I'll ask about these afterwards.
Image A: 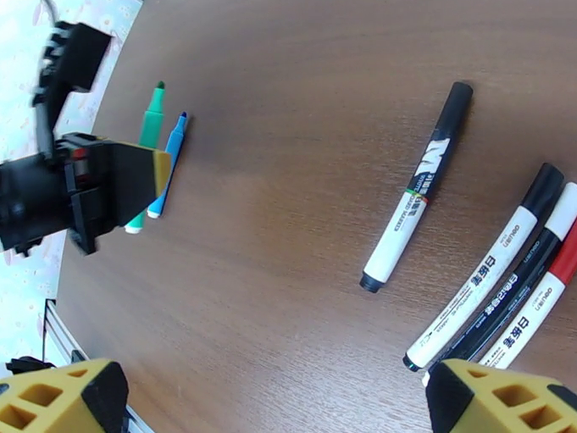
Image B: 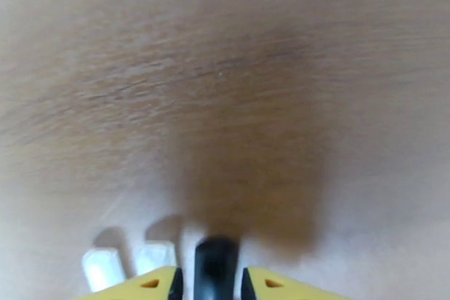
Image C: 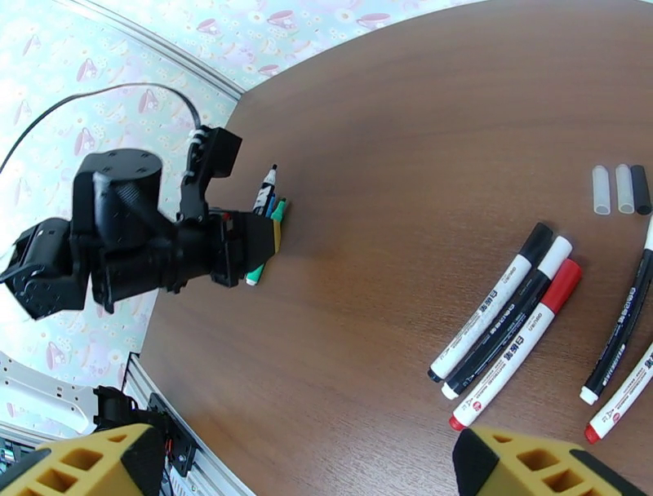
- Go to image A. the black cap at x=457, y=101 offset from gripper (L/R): right by 11 centimetres
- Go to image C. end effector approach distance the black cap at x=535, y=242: 14 centimetres
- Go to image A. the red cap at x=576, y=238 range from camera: 14 centimetres
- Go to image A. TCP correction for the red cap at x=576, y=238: right by 15 centimetres, up by 0 centimetres
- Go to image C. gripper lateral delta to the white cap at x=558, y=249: right by 17 centimetres
